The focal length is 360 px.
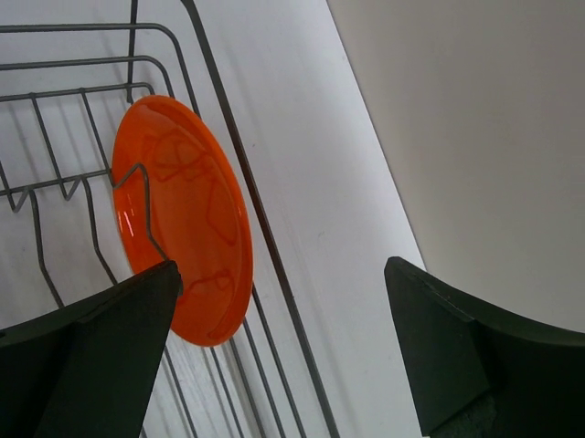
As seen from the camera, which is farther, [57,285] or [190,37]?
[190,37]

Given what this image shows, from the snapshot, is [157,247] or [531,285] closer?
[157,247]

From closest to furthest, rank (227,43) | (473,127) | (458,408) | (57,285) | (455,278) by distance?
(458,408)
(57,285)
(473,127)
(227,43)
(455,278)

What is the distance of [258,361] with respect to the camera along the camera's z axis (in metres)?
0.307

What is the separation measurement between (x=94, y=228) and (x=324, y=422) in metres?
0.256

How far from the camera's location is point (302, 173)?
35.1cm

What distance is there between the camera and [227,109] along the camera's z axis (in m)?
0.206

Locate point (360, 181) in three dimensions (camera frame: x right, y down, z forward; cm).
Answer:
(7.0, -4.3, 38.0)

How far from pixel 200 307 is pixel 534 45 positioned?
0.942 feet

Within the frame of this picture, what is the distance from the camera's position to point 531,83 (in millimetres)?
260

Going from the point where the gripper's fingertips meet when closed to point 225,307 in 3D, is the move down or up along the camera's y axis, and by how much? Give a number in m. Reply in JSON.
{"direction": "down", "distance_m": 0.027}

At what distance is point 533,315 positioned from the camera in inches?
12.56

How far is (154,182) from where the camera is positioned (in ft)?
0.712

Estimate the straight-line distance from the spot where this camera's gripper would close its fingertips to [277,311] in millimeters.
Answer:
184

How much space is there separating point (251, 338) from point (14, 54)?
0.281 meters

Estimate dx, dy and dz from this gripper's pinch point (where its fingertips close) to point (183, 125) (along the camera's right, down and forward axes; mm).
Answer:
(-50, -67, 32)

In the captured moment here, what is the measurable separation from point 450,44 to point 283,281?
0.810 feet

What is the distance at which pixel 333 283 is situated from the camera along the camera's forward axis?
0.351 m

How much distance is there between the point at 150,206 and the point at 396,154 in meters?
0.263

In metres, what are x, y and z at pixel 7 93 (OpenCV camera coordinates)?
(-0.204, -0.091, 0.254)

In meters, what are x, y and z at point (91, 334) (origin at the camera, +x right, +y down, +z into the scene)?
(-0.049, 0.027, 0.087)

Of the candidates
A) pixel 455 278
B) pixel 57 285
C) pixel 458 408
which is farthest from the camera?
pixel 455 278

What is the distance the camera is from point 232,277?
0.183 m

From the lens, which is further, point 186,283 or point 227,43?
point 227,43

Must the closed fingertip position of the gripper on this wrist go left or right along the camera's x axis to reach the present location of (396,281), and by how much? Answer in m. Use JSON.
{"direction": "right", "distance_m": 0.043}

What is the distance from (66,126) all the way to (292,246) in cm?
20.5

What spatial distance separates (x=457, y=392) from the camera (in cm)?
8.5
